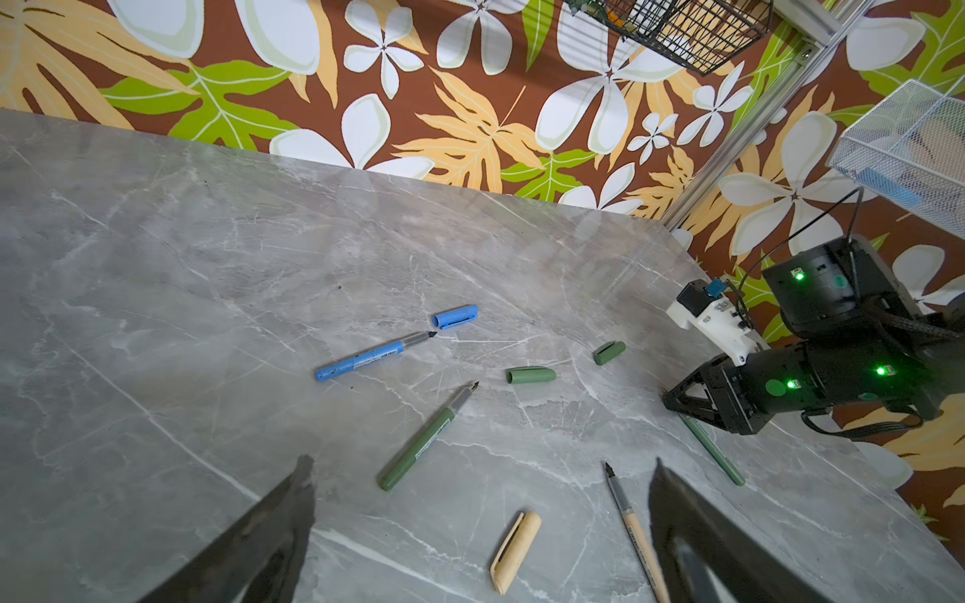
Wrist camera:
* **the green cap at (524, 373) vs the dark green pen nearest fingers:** the dark green pen
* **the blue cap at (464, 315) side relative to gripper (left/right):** left
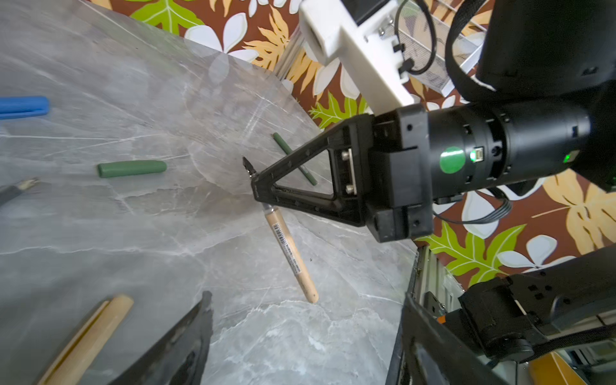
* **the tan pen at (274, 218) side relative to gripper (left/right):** left
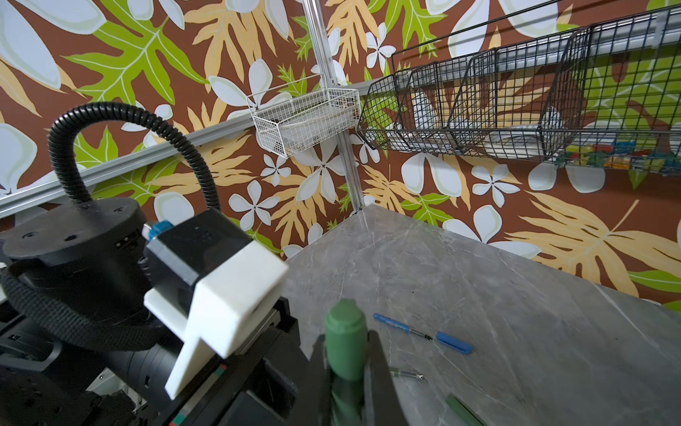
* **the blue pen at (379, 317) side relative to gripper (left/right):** right
